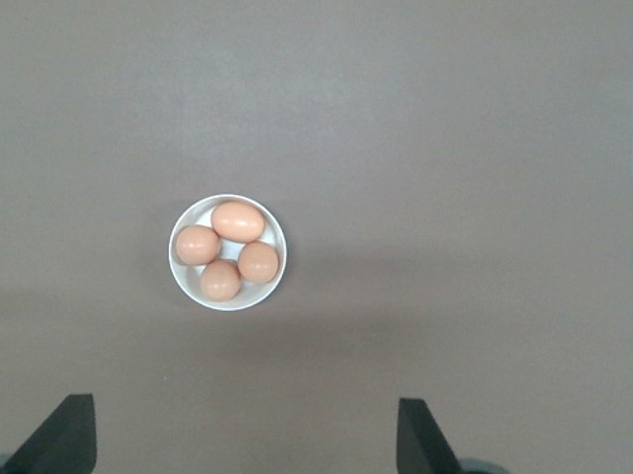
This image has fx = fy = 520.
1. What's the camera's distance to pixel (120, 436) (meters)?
Roughly 0.586 meters.
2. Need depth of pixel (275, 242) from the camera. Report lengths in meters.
Roughly 0.553 meters.
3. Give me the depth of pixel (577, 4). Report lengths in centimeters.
Approximately 55.0 centimeters.
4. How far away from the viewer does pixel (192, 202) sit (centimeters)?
About 55.5 centimeters from the camera.
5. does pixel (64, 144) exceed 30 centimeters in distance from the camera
yes
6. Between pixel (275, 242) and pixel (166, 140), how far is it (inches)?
The distance is about 6.4 inches.
